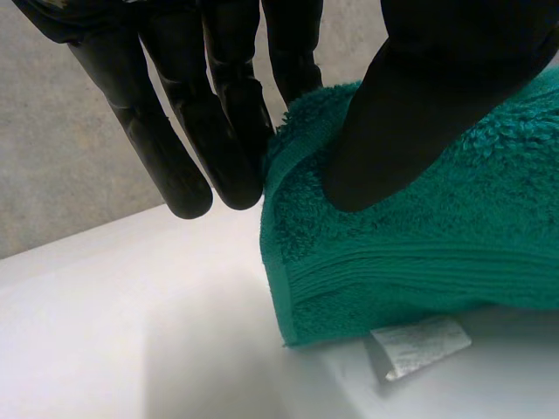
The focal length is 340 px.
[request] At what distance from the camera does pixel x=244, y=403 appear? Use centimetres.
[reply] 18.6 centimetres
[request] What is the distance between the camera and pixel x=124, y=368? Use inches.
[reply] 9.3 inches
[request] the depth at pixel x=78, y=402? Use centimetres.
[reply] 21.7 centimetres
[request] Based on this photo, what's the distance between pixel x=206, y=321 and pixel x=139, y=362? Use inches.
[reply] 2.1 inches
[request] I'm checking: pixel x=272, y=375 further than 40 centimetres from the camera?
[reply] no
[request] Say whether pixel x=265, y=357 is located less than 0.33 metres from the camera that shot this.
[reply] yes
